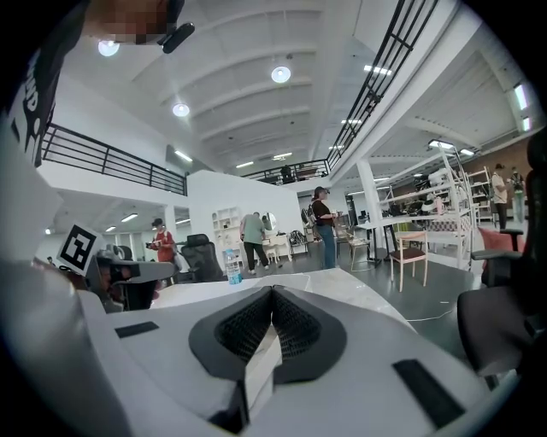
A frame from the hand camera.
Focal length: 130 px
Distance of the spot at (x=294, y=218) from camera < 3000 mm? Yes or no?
No
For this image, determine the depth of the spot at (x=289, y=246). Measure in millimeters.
3637 mm
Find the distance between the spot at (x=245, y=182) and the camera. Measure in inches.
157.5 in
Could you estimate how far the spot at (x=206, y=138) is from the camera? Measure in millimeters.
5223 mm
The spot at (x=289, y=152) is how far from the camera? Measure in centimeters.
764.0 cm
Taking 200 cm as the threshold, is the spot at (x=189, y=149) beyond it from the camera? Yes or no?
Yes
